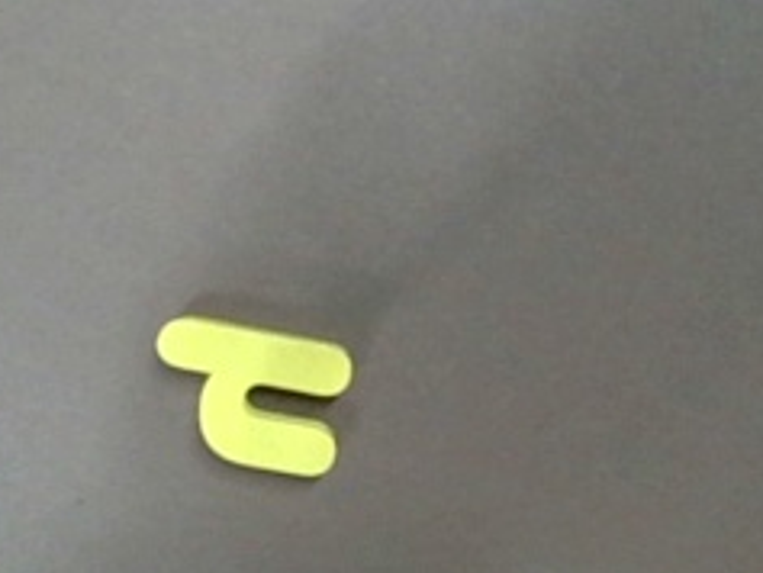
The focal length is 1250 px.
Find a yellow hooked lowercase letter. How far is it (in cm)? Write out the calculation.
Location: (230, 416)
Opposite edges: (232, 466), (260, 331)
Size in pixels = √((260 - 232)² + (466 - 331)²) = 138 px
Real size ≈ 2.4 cm
Distance = focal length · real size / size in pixels = 1250 · 2.4 / 138 = 21.7 cm
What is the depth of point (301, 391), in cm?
21.7
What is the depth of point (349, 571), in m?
0.226
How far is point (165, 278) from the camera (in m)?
0.221
